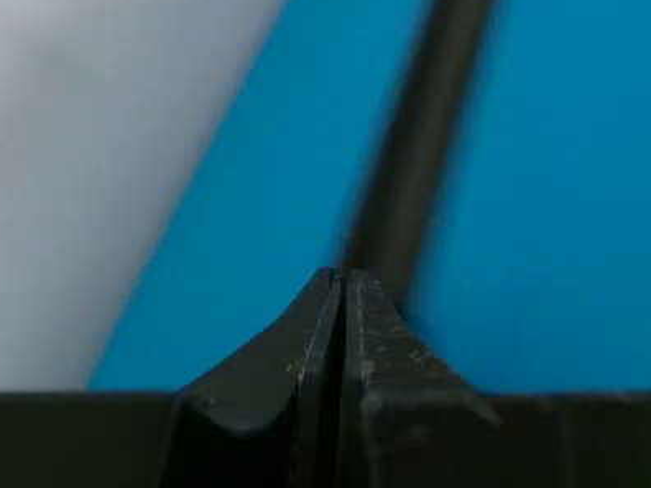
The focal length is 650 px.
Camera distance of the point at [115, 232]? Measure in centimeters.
22.7 cm
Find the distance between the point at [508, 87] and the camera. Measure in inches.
6.4 in
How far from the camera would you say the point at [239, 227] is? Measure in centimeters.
21.0 cm
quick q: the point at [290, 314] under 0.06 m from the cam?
nope
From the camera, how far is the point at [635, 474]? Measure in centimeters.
3.0 cm
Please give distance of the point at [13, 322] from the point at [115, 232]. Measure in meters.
0.044 m
